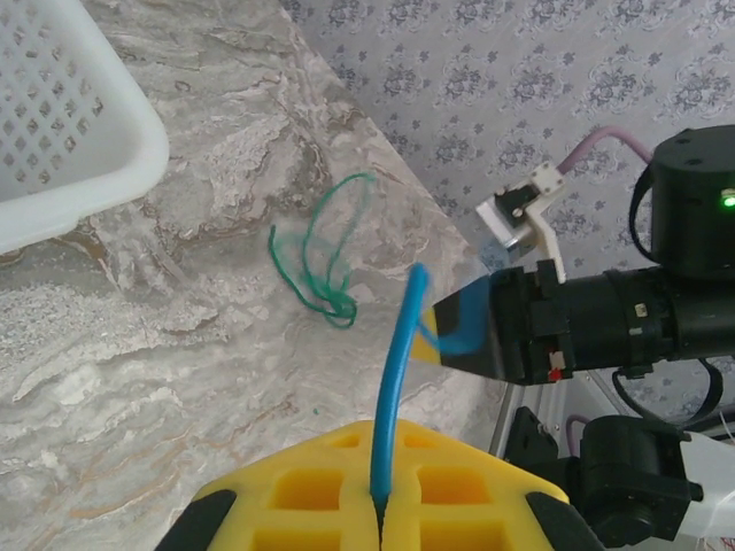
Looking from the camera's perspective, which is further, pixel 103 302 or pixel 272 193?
pixel 272 193

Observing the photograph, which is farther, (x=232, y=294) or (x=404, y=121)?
(x=404, y=121)

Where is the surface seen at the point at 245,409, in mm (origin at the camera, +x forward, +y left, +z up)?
(291, 83, -86)

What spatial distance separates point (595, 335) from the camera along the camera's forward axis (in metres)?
0.249

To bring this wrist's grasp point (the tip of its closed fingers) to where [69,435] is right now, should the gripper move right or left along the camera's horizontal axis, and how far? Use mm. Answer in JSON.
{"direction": "left", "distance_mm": 153}

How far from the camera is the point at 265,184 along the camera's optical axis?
39.4 cm

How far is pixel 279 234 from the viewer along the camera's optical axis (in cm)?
37.8

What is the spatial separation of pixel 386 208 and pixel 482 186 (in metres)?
0.193

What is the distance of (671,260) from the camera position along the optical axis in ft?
0.755

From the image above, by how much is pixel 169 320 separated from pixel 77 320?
50 mm

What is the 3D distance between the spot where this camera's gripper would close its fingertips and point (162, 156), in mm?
174

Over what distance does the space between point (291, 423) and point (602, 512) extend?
9.68 inches

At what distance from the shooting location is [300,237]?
1.295ft

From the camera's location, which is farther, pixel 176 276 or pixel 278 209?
pixel 278 209

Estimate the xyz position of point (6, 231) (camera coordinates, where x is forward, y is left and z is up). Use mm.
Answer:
(150, 123, 15)

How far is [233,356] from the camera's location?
303mm

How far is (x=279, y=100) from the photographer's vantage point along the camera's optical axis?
0.460 metres

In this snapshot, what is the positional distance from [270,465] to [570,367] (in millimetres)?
205

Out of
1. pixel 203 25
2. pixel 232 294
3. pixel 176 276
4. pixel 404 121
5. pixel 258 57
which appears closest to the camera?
pixel 176 276

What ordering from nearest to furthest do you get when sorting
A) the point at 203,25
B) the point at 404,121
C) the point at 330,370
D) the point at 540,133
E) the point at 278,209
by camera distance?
the point at 330,370 → the point at 278,209 → the point at 203,25 → the point at 540,133 → the point at 404,121

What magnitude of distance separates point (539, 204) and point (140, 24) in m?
0.357

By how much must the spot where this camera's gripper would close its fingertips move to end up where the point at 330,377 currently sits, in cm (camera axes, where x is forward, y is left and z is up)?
(25.7, 3.5, -4.3)

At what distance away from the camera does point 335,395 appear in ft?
1.133

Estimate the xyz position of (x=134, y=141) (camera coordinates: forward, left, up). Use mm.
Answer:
(203, 108, 61)

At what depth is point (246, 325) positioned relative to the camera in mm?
319

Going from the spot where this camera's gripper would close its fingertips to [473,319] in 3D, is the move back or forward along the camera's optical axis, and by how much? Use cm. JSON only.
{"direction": "forward", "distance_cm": 16.6}

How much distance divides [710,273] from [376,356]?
24.8cm
